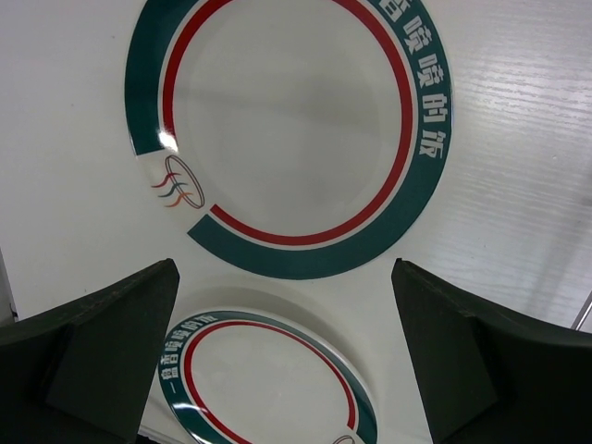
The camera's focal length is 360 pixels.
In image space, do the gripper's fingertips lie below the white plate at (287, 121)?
Yes

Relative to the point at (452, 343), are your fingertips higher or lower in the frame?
Higher

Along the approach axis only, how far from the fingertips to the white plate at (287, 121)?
Approx. 109 millimeters

